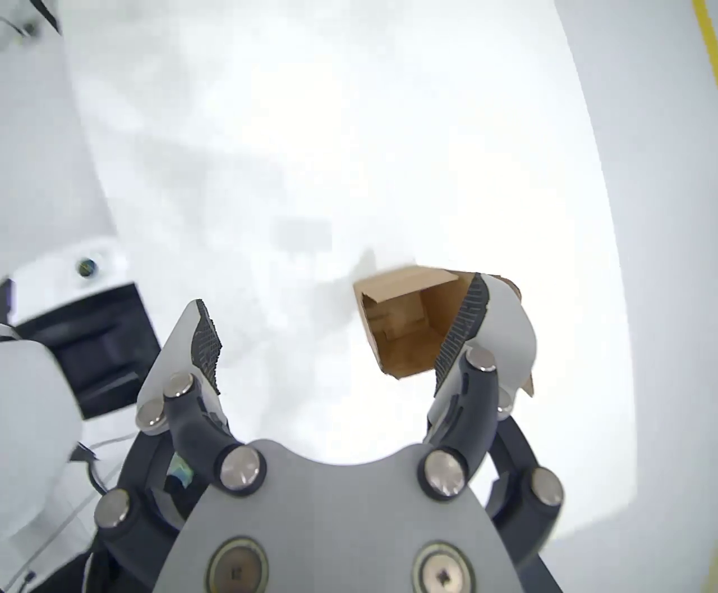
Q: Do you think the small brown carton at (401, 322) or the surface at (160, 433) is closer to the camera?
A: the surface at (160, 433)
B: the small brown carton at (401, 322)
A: A: the surface at (160, 433)
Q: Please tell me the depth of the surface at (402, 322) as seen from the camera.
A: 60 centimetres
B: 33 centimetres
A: B: 33 centimetres
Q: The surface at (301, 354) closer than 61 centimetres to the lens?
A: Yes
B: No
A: A: Yes
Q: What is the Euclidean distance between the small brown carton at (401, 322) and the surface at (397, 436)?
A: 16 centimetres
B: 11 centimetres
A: A: 16 centimetres
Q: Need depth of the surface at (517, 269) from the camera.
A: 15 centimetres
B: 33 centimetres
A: B: 33 centimetres
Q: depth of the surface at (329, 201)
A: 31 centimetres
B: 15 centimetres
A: A: 31 centimetres
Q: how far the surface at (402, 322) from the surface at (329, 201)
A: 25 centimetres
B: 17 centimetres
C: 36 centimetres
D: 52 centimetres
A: B: 17 centimetres
